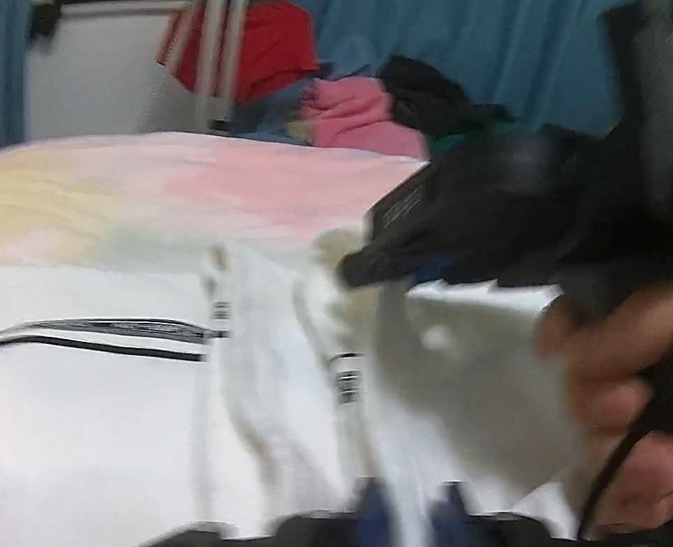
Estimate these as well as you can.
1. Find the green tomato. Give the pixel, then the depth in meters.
green tomato not found
2. The spot at <396, 94> from the pastel bedspread near <128, 190>, distance? (in meters) Digits only.
1.20
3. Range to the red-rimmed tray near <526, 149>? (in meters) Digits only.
red-rimmed tray not found
